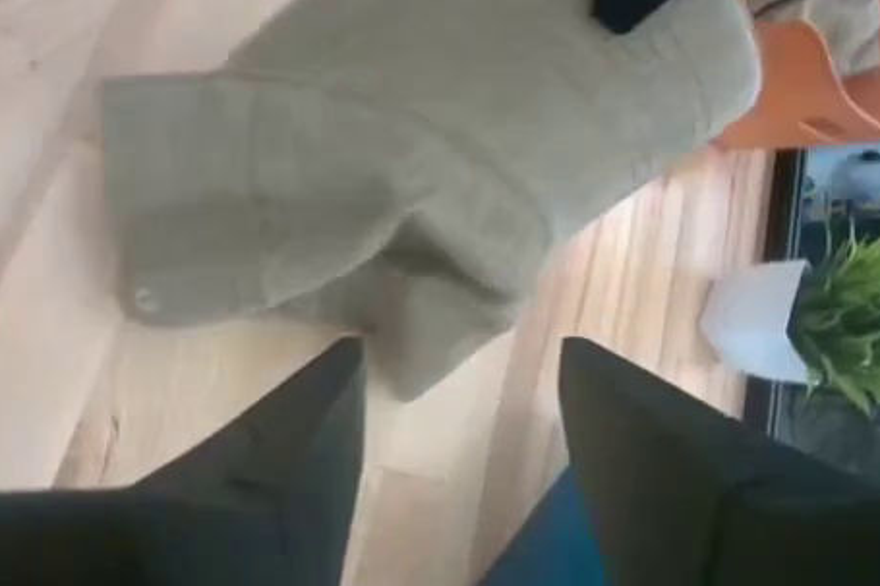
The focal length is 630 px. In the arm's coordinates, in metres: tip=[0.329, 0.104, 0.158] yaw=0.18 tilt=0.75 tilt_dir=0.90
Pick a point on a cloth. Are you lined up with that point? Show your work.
Cloth: at (434, 136)
Where the gripper would land if lowered vertically: (185, 343)
Gap right in the image ~ 0.033 m
Gap up in the image ~ 0.061 m
Image right, in the arm's axes = (cos(yaw), sin(yaw)) = (cos(0.18), sin(0.18)) = (0.984, 0.179)
Image up, in the arm's axes = (-sin(yaw), cos(yaw)) = (-0.179, 0.984)
Move = gap right * image right + gap up * image up = 0.033 * (0.984, 0.179) + 0.061 * (-0.179, 0.984) = (0.022, 0.066) m
Goal = tip + move = (0.329, 0.104) + (0.022, 0.066) = (0.351, 0.170) m
Length of the move = sqrt(0.022**2 + 0.066**2) = 0.070 m
Lined up (within 0.02 m)? 0.070 >= 0.02, so no
